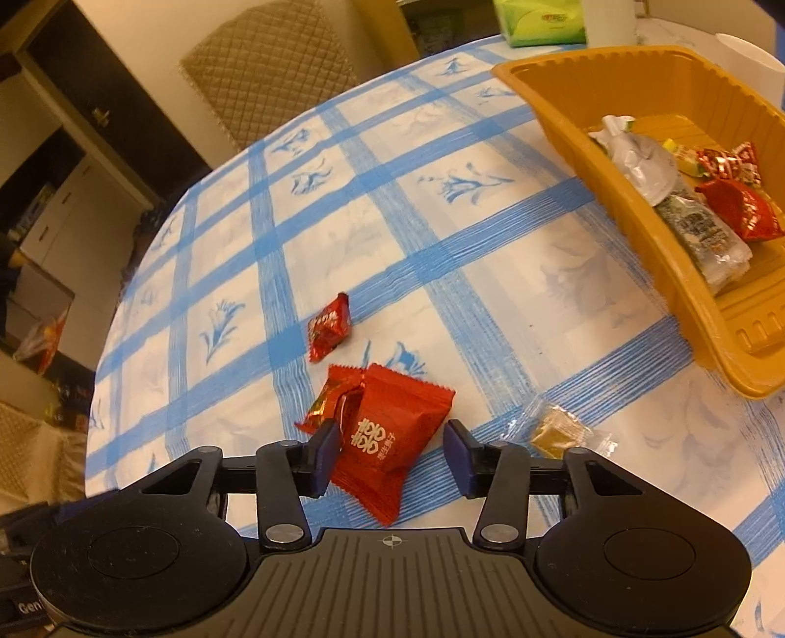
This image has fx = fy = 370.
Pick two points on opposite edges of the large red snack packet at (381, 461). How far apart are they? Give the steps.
Real size ≈ 6.4 cm
Edges: (365, 508), (412, 377)
Size in pixels = √((412 - 365)² + (508 - 377)²) = 139 px
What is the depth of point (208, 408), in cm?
24.3
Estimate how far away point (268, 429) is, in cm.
21.5
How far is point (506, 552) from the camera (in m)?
0.054
